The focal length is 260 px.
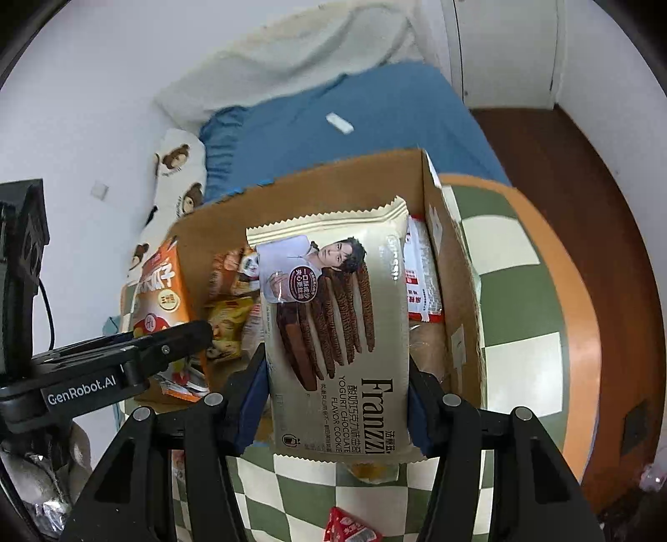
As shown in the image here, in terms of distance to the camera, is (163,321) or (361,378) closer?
(361,378)

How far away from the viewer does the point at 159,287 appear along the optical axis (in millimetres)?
139

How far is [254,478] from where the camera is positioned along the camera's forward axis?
258mm

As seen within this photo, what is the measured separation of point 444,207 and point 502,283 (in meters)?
0.105

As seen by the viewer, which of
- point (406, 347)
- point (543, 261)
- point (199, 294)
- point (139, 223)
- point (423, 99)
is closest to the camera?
point (406, 347)

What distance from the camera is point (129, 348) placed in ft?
0.262

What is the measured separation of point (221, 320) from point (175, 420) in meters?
0.231

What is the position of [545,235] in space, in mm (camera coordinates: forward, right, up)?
(220, 250, 54)

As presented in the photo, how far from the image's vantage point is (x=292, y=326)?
10.1 centimetres

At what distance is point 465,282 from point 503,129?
1.681m

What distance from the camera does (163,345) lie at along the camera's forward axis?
0.357 feet

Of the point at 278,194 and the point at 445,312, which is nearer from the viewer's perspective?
the point at 445,312

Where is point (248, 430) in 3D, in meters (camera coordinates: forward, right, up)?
(0.074, -0.028, -0.050)

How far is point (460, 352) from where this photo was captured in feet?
0.588

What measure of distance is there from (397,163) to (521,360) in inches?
8.76

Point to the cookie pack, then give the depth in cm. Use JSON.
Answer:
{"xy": [337, 333], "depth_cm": 9.5}

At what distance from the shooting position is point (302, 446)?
0.313 feet

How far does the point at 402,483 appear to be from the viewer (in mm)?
198
